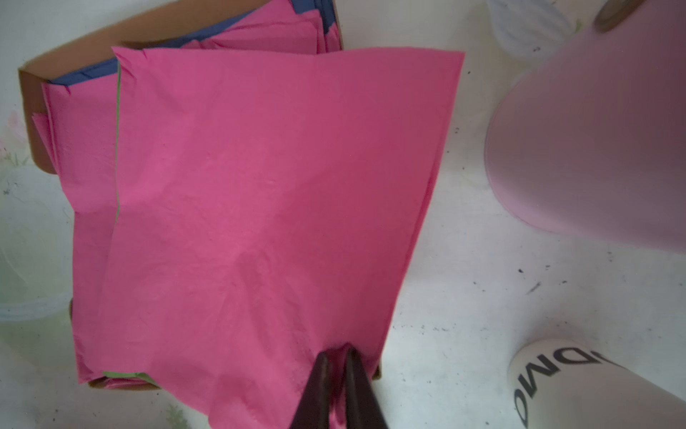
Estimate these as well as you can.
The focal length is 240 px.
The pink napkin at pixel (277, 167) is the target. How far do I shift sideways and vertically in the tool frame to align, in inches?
1.4in to the left and 2.1in up
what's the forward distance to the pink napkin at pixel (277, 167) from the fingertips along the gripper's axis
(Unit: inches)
2.9in
